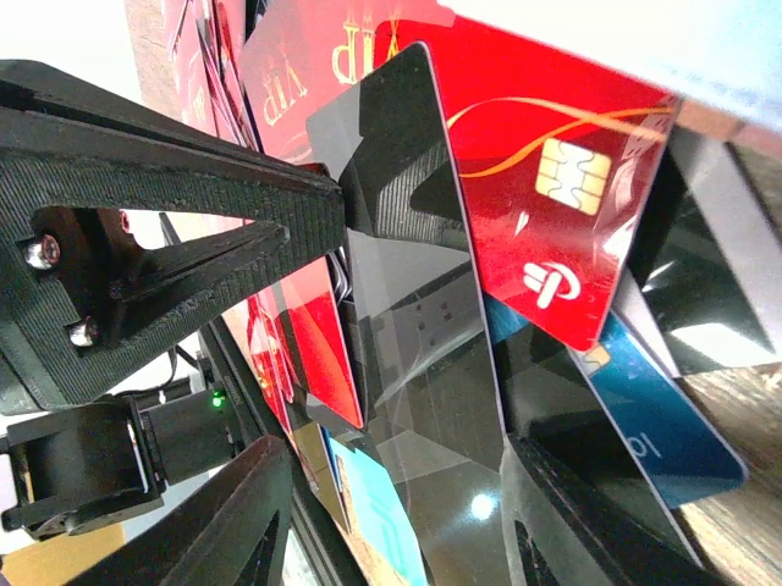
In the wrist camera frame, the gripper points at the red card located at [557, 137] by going up.
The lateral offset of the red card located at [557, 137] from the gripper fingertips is 2.2 cm right.
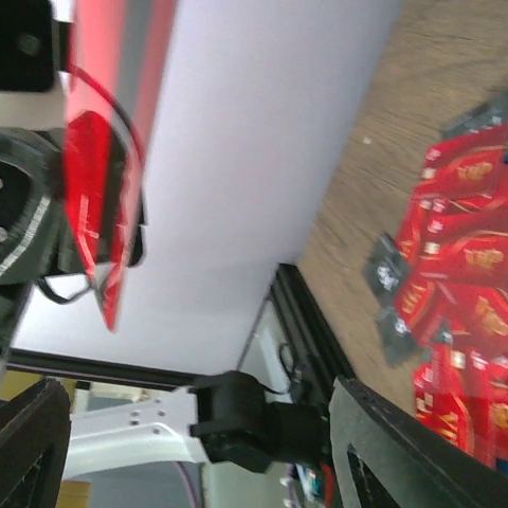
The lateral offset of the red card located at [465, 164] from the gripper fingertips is 21.1 cm right.
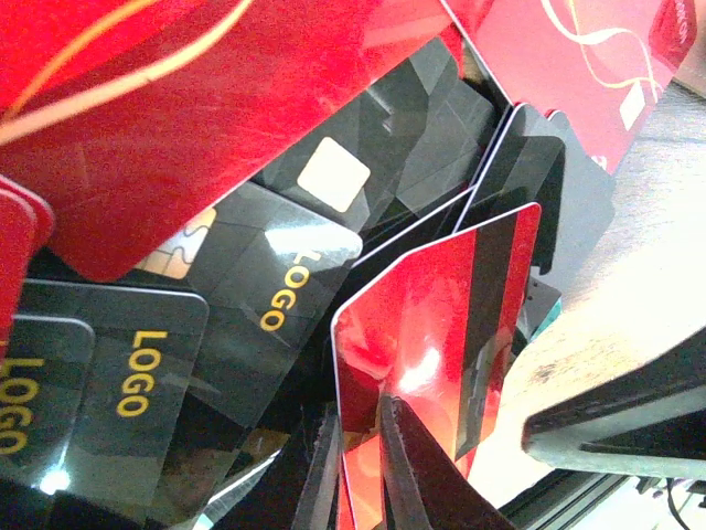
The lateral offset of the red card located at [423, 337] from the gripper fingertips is 1.3 cm right.
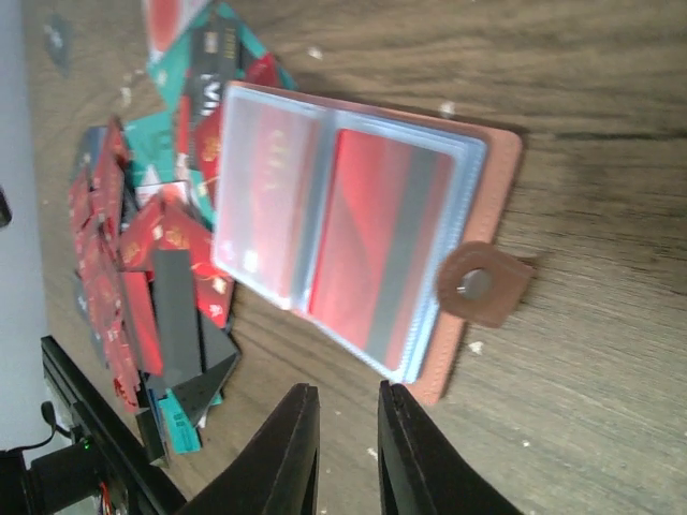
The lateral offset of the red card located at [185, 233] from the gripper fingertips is 10.9 cm left.
